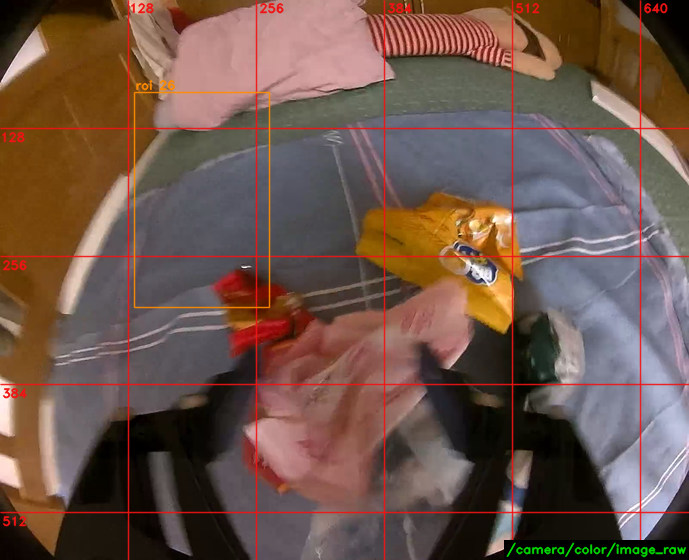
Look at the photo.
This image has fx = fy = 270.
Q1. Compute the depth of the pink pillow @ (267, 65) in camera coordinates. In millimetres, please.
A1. 392

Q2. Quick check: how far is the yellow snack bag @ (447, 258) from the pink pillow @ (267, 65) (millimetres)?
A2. 539

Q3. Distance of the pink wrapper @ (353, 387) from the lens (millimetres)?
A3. 108

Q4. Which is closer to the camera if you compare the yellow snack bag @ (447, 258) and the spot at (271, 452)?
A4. spot at (271, 452)

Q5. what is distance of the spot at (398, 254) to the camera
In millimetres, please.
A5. 153

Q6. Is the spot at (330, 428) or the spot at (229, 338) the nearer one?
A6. spot at (330, 428)

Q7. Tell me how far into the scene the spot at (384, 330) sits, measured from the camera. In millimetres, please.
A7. 114

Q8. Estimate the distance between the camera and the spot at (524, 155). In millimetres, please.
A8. 254

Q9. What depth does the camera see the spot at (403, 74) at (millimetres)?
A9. 438

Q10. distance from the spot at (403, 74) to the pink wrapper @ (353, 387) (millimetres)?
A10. 609

